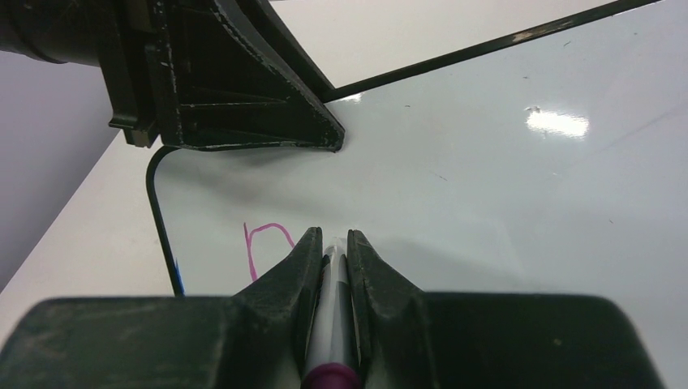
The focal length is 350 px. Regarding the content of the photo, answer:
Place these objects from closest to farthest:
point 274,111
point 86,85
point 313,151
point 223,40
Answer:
point 223,40 < point 274,111 < point 313,151 < point 86,85

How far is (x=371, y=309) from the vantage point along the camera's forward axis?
0.067m

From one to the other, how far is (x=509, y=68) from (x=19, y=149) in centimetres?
65.7

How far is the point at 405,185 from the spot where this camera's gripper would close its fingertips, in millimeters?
51

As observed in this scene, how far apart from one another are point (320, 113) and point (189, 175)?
9.5cm

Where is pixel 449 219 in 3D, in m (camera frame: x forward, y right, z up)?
(0.171, 0.053, -0.012)

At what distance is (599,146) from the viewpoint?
15.1 cm

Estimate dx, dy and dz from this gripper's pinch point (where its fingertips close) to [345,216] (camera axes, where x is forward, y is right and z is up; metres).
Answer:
(0.038, 0.005, 0.006)

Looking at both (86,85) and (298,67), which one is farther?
(86,85)

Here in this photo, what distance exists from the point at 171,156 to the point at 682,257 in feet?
0.848

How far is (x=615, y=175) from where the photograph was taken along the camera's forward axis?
5.85 inches

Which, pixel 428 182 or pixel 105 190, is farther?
pixel 105 190

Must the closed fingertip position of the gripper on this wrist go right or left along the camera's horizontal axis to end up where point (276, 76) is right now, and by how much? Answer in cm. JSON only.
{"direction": "left", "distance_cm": 2.6}

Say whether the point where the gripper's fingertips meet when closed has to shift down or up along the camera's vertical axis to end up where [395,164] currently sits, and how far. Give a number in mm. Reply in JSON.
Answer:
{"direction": "up", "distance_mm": 33}

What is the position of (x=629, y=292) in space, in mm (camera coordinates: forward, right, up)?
(147, 122, -41)

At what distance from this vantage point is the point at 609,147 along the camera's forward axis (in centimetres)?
15.0

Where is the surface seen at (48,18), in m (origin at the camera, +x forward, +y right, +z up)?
(0.133, -0.112, 0.067)

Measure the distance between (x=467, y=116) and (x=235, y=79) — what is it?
109 mm

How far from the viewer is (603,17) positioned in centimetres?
15.5

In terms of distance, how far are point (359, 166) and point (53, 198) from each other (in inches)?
23.92

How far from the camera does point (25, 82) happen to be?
50.5 centimetres

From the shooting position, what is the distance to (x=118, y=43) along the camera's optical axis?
13.0 centimetres

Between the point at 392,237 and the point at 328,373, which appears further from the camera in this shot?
the point at 392,237

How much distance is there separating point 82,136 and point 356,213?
602mm

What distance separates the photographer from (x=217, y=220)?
20.7 cm

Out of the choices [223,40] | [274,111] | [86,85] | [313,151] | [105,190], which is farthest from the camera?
[86,85]

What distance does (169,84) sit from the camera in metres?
0.142
